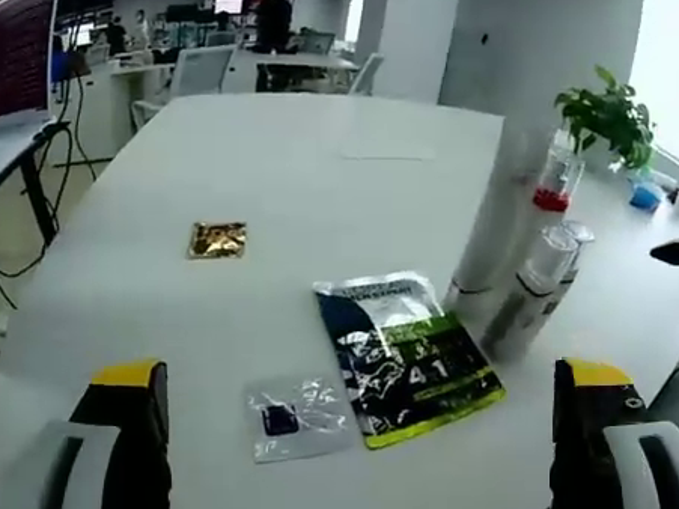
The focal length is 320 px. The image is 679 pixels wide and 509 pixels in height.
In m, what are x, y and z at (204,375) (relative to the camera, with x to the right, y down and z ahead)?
(-0.102, 0.092, 0.211)

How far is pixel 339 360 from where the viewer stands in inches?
9.22

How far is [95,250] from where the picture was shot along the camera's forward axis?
0.292m

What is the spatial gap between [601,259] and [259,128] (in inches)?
27.76

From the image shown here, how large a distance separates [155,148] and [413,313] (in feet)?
1.824

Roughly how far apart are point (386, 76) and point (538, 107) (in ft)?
4.955

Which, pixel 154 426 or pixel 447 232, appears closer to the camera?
pixel 154 426

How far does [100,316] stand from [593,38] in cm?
317.7

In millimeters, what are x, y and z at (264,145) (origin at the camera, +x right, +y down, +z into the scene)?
(-145, -202, 564)

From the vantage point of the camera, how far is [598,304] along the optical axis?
0.971 feet

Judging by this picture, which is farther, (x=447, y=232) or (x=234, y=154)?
(x=234, y=154)

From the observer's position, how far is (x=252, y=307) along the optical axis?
26.9cm

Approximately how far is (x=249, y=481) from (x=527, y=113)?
10.801 feet

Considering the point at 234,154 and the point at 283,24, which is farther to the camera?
the point at 283,24

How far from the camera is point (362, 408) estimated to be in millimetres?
206

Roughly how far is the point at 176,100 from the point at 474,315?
103.4cm

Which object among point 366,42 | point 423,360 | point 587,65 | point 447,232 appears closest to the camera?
point 423,360

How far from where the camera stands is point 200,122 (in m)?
0.657

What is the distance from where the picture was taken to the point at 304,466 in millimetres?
170

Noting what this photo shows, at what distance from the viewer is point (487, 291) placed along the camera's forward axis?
25.9 centimetres

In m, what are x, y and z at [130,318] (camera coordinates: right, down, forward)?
(-0.187, 0.062, 0.236)

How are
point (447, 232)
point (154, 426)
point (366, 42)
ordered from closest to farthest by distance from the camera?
1. point (154, 426)
2. point (447, 232)
3. point (366, 42)

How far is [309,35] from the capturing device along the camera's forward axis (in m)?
3.116
